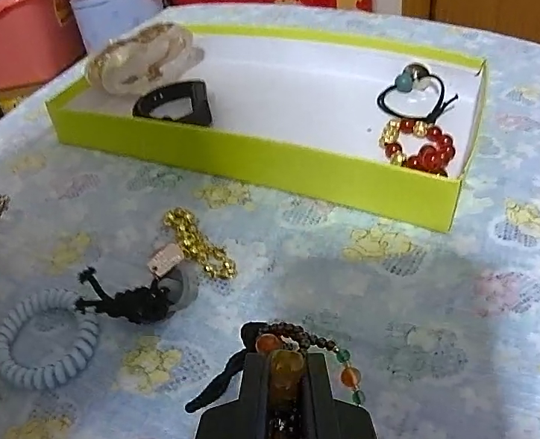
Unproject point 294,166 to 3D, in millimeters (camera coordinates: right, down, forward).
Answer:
(12, -27, 228)

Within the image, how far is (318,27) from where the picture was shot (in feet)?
1.406

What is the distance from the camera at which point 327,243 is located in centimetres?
21.5

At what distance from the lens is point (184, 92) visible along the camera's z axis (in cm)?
32.7

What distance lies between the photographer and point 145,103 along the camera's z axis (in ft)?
1.028

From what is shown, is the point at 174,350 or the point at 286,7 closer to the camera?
the point at 174,350

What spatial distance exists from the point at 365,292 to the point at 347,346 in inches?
1.09

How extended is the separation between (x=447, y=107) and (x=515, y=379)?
200 mm

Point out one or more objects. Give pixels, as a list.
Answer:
- bead bracelet (283, 386)

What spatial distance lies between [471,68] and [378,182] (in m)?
0.150

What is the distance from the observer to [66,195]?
26.5 cm

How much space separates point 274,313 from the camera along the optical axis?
0.188 m

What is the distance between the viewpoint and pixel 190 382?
167mm

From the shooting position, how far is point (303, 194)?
0.782 feet

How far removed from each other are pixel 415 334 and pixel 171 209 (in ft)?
0.464

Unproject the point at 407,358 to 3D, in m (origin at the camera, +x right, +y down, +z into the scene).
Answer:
(0.053, 0.053, 0.166)

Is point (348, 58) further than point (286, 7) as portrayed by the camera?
No

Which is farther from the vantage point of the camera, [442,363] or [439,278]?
[439,278]
